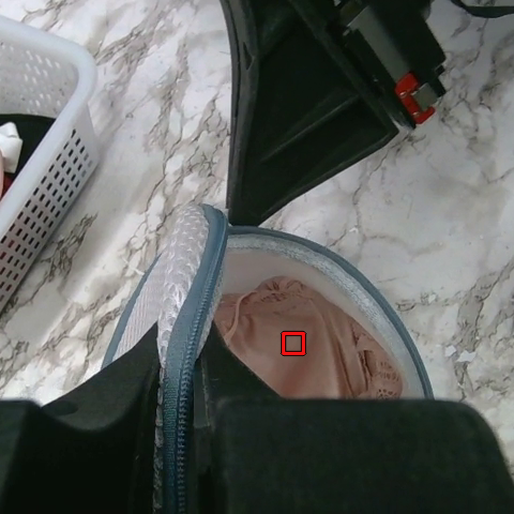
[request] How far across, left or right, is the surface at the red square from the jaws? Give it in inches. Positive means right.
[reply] 1.9
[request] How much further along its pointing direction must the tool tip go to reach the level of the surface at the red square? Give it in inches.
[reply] 1.1
